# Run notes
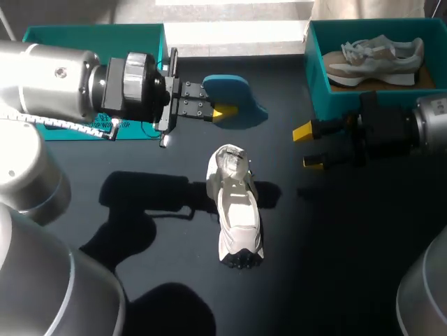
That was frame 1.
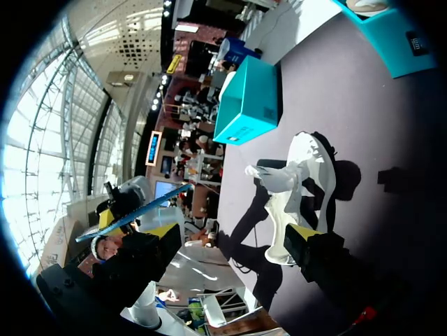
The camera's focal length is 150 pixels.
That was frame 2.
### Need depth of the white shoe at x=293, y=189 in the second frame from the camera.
0.25 metres

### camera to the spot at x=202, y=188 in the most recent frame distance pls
2.68 metres

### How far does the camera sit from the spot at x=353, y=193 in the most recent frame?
0.21 metres

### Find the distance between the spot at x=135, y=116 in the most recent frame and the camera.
4.92 metres

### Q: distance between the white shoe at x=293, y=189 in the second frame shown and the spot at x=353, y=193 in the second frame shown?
0.13 metres

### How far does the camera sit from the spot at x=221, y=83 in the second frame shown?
3.40 metres

